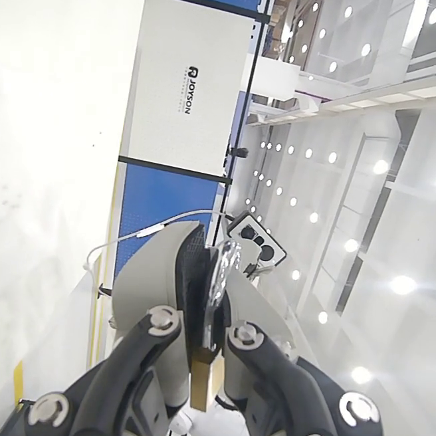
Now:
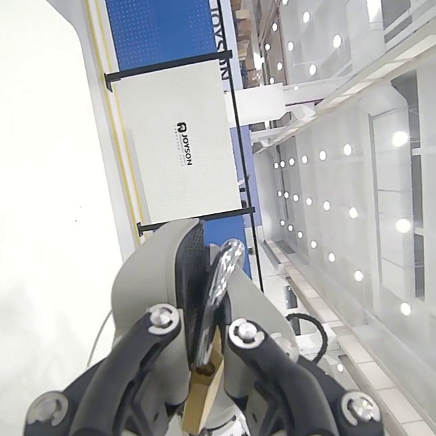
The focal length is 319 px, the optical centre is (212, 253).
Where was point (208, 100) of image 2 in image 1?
[228, 54]
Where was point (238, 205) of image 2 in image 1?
[219, 172]
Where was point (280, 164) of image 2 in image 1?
[267, 145]
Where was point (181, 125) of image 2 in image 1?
[193, 70]
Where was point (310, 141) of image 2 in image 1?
[302, 135]
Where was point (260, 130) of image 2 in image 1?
[261, 104]
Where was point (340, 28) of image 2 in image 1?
[374, 38]
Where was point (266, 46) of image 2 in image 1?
[300, 22]
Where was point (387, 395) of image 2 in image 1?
hidden
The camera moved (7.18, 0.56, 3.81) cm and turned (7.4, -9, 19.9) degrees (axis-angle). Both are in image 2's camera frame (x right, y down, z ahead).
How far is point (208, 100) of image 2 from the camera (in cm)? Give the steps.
Match in image 1: (228, 54)
Lens distortion: too large to triangulate
Depth by eye ≈ 264.8 cm
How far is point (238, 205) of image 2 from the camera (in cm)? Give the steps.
Match in image 1: (219, 172)
Lens distortion: small
Corrected for the turn = (219, 172) rotated by (-7.4, 9, -19.9) degrees = (247, 207)
Disparity in x = 247 − 238 = 9 px, too small to triangulate
Depth by eye ≈ 286.9 cm
